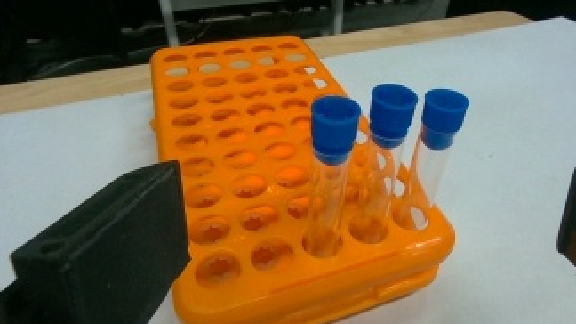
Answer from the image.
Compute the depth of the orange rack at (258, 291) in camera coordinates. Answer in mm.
It's 150 millimetres away.
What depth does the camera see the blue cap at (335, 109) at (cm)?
12.7 centimetres.
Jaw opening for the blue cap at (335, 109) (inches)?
0.6 inches
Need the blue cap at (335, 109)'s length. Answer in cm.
I'd say 2.2 centimetres.
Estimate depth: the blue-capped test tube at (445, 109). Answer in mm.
140 millimetres or so.
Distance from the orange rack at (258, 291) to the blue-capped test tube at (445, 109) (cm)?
It's about 9.9 centimetres.
